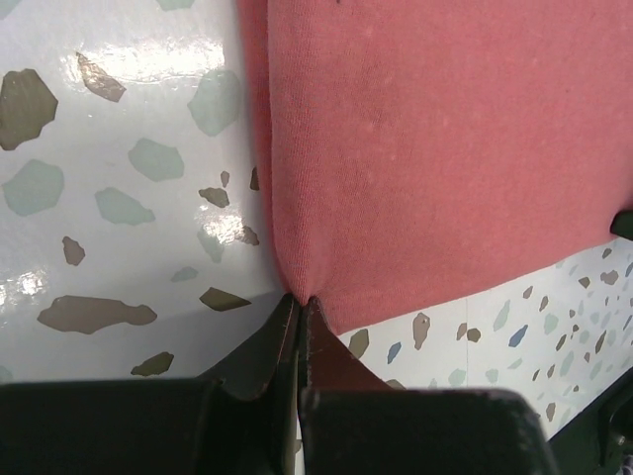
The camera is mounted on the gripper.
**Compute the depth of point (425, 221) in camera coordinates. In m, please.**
Its depth is about 0.167 metres.

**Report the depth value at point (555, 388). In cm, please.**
The camera is 29.5 centimetres from point (555, 388).

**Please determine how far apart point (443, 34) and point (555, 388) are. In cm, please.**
roughly 27.7 centimetres

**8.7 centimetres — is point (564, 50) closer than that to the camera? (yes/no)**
no

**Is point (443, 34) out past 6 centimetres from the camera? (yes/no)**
yes

